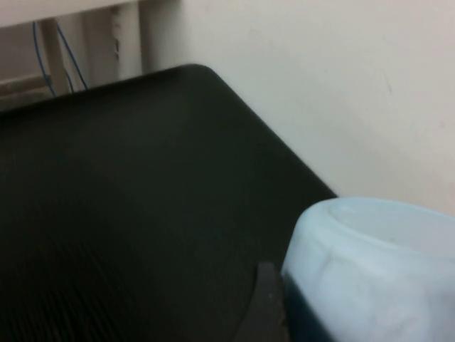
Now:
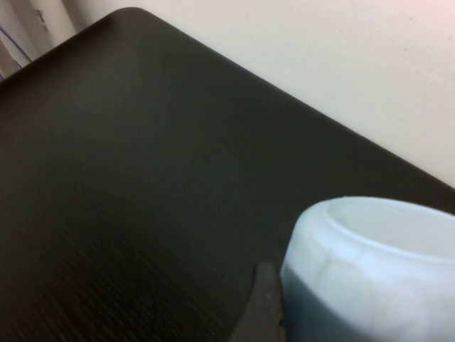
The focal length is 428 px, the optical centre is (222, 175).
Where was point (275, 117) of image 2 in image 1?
[309, 201]
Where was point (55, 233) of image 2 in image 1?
[83, 247]
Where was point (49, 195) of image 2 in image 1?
[86, 210]
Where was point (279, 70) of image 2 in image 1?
[324, 160]
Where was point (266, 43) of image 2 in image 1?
[320, 134]
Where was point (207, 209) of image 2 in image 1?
[228, 267]
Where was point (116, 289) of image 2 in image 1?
[126, 319]
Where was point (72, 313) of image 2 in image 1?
[80, 330]
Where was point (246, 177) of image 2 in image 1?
[271, 248]
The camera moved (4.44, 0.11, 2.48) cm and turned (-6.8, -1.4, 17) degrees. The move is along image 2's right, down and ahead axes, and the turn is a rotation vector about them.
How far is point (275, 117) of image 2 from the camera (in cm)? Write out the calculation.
Match in image 1: (309, 201)
Lens distortion: small
Without the rotation = (309, 201) rotated by (6.8, 1.4, -17) degrees = (316, 123)
Parallax in x = 316 − 275 = 41 px
Pixels from centre = 316 − 222 = 94 px
Depth = (focal length × move right − pixels from centre × move ahead) ÷ parallax = (428 × 4.44 − 94 × 2.48) ÷ 41 = (1900.32 − 233.12) ÷ 41 = 1667.2 ÷ 41 = 40.7 cm
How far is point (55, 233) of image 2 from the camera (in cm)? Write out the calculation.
Match in image 1: (83, 247)
Lens distortion: small
Without the rotation = (83, 247) rotated by (6.8, 1.4, -17) degrees = (116, 231)
Parallax in x = 116 − 55 = 61 px
Pixels from centre = 116 − 222 = -106 px
Depth = (focal length × move right − pixels from centre × move ahead) ÷ parallax = (428 × 4.44 − (-106) × 2.48) ÷ 61 = (1900.32 − (-262.88)) ÷ 61 = 2163.2 ÷ 61 = 35.5 cm
